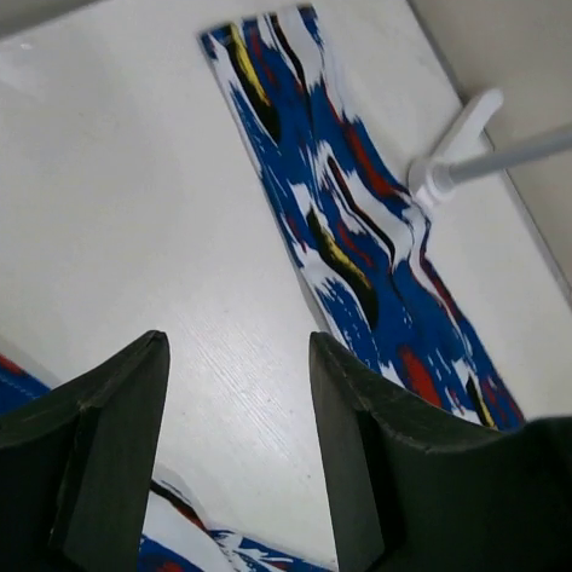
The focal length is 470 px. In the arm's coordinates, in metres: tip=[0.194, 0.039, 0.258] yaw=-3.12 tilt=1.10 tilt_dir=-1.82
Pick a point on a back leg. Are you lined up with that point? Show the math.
Back leg: at (350, 197)
Spot straight below the gripper: (98, 351)
Error right in the image ≈ 0.255 m
Error up in the image ≈ 0.165 m
Image right, in the arm's axes = (cos(yaw), sin(yaw)) = (cos(-3.12), sin(-3.12)) = (-1.000, -0.022)
Image up, in the arm's axes = (-sin(yaw), cos(yaw)) = (0.022, -1.000)
Move = error right · image right + error up · image up = 0.255 · (-1.000, -0.022) + 0.165 · (0.022, -1.000) = (-0.251, -0.171) m
Goal = tip + move = (0.194, 0.039) + (-0.251, -0.171) = (-0.057, -0.132) m
Length of the move = √((-0.251)² + (-0.171)²) = 0.304 m
Lined up (within 0.02 m)? 0.304 ≥ 0.02, so no
